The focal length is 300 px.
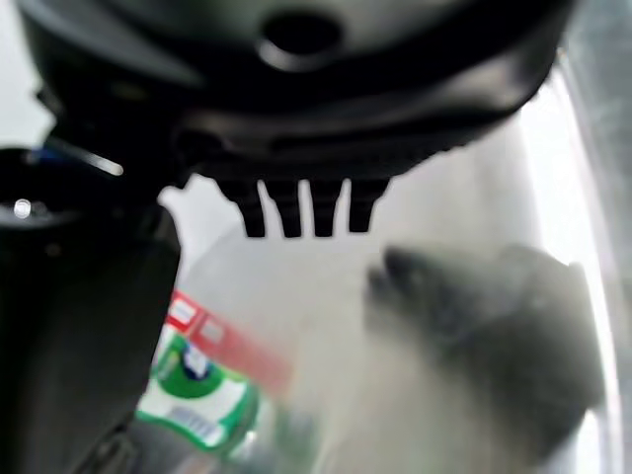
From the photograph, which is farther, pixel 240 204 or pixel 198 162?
pixel 240 204

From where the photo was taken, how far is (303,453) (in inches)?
5.69

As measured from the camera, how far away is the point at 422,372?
0.378 feet

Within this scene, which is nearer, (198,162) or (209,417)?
(198,162)

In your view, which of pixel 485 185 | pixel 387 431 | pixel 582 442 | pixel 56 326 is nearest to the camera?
pixel 56 326

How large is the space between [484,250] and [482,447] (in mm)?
77

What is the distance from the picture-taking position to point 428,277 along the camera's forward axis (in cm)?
15.0

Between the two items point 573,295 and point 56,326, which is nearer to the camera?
point 56,326

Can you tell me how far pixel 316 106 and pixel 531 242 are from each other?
0.347 ft

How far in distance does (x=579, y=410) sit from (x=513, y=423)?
0.053 ft

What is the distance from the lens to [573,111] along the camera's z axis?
0.142 m

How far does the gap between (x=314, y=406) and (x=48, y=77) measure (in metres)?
0.162

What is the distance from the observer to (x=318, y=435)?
5.53 inches

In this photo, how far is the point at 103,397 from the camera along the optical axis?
0.060 m

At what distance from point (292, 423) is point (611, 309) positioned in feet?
0.487

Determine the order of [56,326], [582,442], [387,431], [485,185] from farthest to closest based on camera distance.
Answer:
1. [485,185]
2. [387,431]
3. [582,442]
4. [56,326]

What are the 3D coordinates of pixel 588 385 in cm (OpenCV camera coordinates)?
(6.8, 3.5, 7.4)

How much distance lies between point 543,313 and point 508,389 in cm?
2.6

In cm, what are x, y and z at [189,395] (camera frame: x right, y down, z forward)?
(-7.1, 8.3, 16.7)

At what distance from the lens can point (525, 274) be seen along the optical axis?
10.7cm

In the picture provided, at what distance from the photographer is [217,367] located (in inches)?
7.35

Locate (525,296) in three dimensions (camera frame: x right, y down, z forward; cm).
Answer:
(7.2, 1.7, 10.1)

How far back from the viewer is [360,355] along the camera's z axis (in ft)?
0.502
